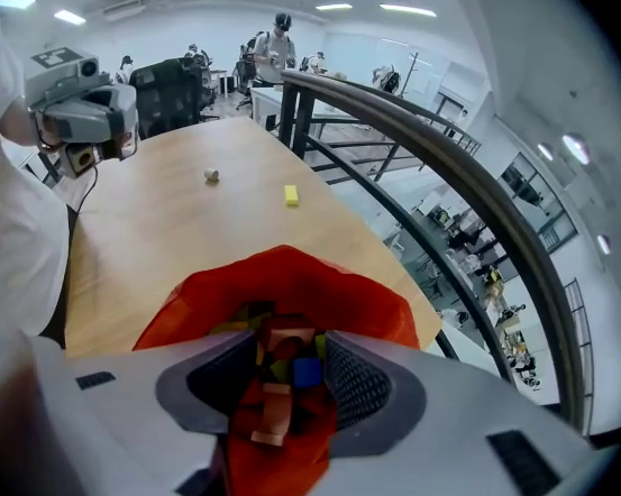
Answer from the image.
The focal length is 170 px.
**Point to the red bag, then give the depth in centimetres. If something is missing from the image, reply 'not visible'.**
(270, 283), 11 cm

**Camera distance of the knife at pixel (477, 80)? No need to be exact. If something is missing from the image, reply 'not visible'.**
not visible

**How far does the point at (306, 294) sit from the point at (273, 262)? No need to be exact.**
~3 cm

**Guess how far the point at (139, 248) is from the lens. No need to be exact.**
~27 cm

